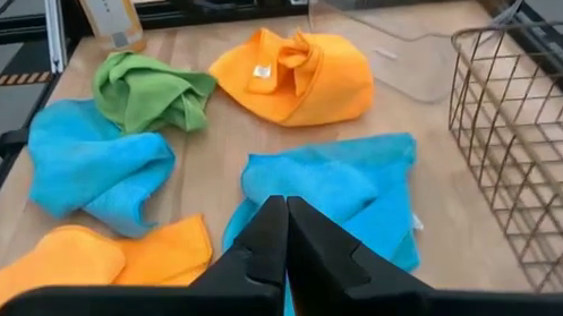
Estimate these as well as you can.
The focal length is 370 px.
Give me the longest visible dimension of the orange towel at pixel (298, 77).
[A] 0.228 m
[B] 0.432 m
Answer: [A] 0.228 m
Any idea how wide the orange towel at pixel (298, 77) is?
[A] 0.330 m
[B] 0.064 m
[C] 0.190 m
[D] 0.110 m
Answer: [D] 0.110 m
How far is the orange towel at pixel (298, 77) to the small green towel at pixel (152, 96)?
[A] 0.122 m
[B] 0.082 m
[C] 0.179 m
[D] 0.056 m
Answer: [C] 0.179 m
